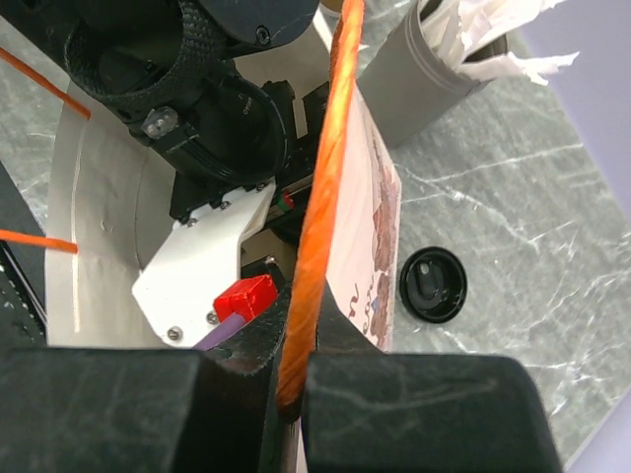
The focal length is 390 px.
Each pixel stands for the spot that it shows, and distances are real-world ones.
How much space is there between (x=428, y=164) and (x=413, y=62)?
0.578ft

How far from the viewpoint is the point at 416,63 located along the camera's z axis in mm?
354

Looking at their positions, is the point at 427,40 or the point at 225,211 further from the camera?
the point at 427,40

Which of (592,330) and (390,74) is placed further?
(592,330)

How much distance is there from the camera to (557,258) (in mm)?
554

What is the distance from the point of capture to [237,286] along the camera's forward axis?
0.142 metres

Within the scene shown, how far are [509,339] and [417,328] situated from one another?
0.455 feet

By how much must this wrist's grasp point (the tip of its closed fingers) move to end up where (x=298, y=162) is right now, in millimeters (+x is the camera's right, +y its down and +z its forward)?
(-6, -53, 35)

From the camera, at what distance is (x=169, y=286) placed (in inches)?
6.19

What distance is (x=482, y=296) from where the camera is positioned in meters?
0.500

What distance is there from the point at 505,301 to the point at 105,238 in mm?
477

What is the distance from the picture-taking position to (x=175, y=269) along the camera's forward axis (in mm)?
160

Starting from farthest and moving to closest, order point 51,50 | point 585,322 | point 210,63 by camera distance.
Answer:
point 585,322 > point 51,50 > point 210,63

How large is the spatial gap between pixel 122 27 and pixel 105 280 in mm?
126

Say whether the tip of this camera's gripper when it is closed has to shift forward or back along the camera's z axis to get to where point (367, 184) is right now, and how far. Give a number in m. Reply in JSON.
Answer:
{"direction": "forward", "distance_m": 0.067}

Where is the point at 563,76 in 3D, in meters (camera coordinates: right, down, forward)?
(0.377, -0.247, 0.601)

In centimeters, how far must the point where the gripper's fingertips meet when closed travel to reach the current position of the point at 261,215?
4.0

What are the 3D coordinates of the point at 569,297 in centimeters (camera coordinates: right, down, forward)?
(35.2, 9.0, 54.8)

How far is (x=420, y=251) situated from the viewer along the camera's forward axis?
1.515ft

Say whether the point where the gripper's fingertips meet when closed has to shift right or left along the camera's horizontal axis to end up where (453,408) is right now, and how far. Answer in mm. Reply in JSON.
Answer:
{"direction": "right", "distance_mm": 16}

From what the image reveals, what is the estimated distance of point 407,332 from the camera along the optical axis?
0.454m

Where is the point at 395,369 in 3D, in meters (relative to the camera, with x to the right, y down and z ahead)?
(0.006, 0.012, 0.033)

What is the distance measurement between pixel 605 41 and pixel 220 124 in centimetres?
61.1

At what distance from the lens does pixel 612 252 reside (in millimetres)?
594

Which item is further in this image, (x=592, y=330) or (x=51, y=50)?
(x=592, y=330)

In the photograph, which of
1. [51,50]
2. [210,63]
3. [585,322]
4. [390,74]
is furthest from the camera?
[585,322]

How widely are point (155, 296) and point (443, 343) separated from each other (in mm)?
392
